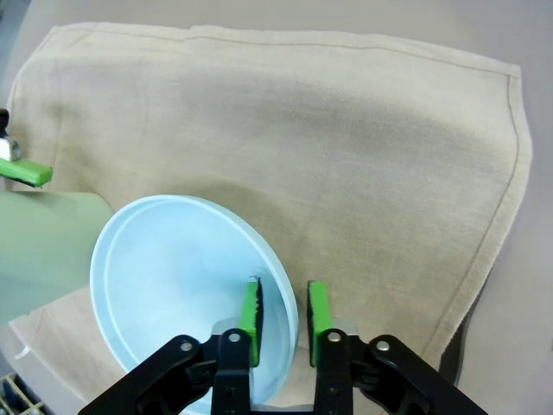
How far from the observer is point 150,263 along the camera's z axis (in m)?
0.16

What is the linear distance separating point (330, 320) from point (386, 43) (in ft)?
0.48

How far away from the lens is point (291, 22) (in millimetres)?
163

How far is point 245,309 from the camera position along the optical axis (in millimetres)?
119

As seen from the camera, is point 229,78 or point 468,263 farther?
point 229,78

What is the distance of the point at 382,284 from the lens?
15.7cm

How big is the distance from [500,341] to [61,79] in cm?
37.9

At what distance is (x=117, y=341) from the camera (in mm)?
155

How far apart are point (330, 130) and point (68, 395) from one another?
0.40m

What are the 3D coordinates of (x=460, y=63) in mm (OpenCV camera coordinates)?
(101, -83, 139)

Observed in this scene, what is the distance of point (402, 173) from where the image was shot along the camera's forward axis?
147mm

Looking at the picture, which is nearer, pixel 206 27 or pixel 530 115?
pixel 530 115

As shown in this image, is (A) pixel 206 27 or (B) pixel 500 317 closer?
(B) pixel 500 317

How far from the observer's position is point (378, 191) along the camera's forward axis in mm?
153

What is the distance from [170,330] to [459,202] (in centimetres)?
17.1

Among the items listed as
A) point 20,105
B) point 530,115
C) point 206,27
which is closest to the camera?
point 530,115

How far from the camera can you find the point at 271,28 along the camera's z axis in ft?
0.55

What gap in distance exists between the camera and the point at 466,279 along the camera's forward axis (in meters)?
0.14

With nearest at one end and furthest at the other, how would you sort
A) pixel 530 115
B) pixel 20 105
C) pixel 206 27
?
pixel 530 115, pixel 206 27, pixel 20 105

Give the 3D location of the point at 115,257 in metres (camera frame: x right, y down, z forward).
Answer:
(-0.087, 0.024, 0.153)

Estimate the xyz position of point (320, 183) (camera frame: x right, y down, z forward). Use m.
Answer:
(0.022, -0.016, 0.162)

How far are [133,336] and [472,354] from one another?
0.20m

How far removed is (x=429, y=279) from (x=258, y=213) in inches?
3.88
